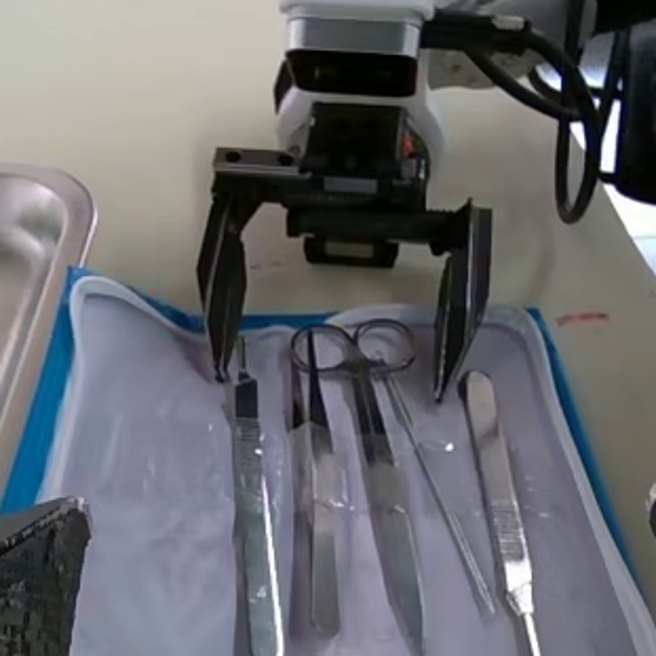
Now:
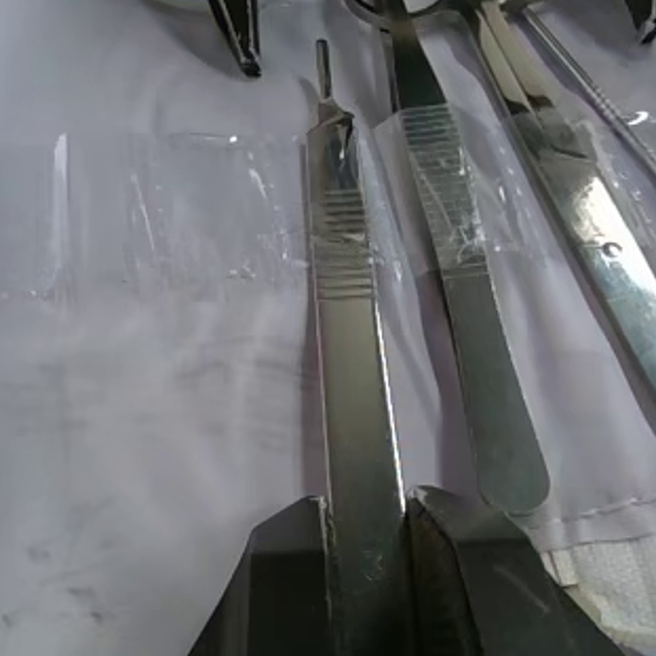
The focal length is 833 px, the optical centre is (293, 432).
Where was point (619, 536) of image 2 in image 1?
[359, 655]
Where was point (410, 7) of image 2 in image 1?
[320, 365]
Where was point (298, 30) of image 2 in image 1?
[263, 363]
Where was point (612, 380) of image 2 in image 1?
[375, 578]
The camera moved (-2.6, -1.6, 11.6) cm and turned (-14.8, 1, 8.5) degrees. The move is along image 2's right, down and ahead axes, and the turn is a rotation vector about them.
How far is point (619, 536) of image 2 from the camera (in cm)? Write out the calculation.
Same point in image 1: (359, 655)
Lens distortion: small
Without the rotation = (359, 655) rotated by (14.8, -1, -8.5) degrees = (358, 425)
Parallax in x = 358 − 619 = -261 px
Pixels from centre = 358 − 293 = 65 px
Depth = (focal length × move right − pixels from centre × move ahead) ÷ parallax = (833 × (-2.6) − 65 × 11.6) ÷ (-261) = (-2165.8 − 754) ÷ (-261) = -2919.8 ÷ (-261) = 11.2 cm
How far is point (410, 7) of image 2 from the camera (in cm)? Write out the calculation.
Same point in image 1: (320, 365)
Lens distortion: small
Without the rotation = (320, 365) rotated by (14.8, -1, -8.5) degrees = (279, 137)
Parallax in x = 279 − 410 = -131 px
Pixels from centre = 279 − 293 = -14 px
Depth = (focal length × move right − pixels from centre × move ahead) ÷ parallax = (833 × (-2.6) − (-14) × 11.6) ÷ (-131) = (-2165.8 − (-162.4)) ÷ (-131) = -2003.4 ÷ (-131) = 15.3 cm
